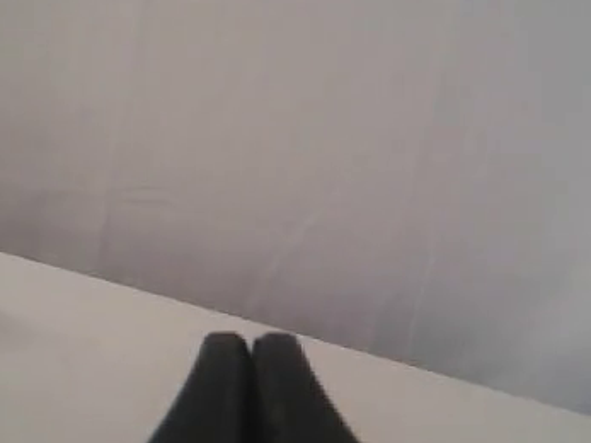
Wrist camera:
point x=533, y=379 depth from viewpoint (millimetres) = 768
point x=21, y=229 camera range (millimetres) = 764
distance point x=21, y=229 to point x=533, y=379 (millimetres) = 480
